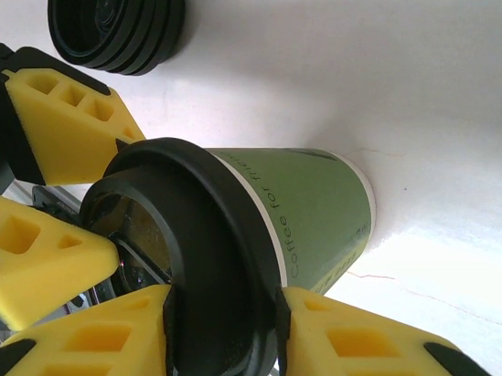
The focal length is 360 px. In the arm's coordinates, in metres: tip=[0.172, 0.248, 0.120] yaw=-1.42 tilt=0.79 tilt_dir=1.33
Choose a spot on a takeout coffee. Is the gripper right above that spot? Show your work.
Takeout coffee: at (299, 211)
Where the gripper would land: (228, 302)
Offset right in the image ≈ 0.001 m
Offset up in the image ≈ 0.018 m
Image right, in the arm's axes = (cos(yaw), sin(yaw)) = (cos(-1.42), sin(-1.42)) = (0.150, -0.989)
Image up, in the arm's axes = (-sin(yaw), cos(yaw)) = (0.989, 0.150)
Move = offset right × image right + offset up × image up = 0.001 × (0.150, -0.989) + 0.018 × (0.989, 0.150) = (0.018, 0.002) m
Target = tip + move = (0.172, 0.248) + (0.018, 0.002) = (0.190, 0.250) m
Distance to move = √(0.018² + 0.002²) = 0.018 m
Lined up (within 0.02 m)? 0.018 < 0.02, so yes
